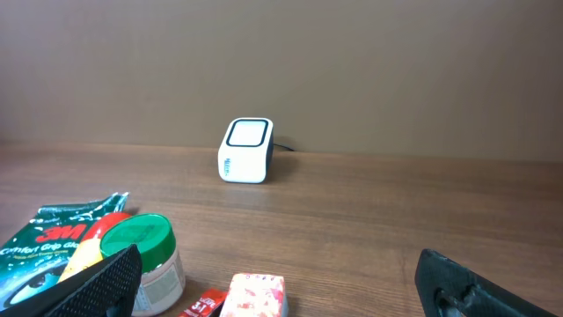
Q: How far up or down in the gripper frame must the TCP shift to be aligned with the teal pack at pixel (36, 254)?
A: down by 18.5cm
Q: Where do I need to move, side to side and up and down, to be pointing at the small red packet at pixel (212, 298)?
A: left by 6.8cm, down by 17.9cm
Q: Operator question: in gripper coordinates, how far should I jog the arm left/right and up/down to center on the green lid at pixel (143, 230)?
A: left by 13.4cm, down by 11.1cm
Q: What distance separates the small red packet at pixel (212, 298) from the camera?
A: 28.8cm
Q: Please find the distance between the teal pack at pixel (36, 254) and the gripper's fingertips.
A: 40.7cm
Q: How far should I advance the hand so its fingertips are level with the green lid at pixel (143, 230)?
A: 15.3cm
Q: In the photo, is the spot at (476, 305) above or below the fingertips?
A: below
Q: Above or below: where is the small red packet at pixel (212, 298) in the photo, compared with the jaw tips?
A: below
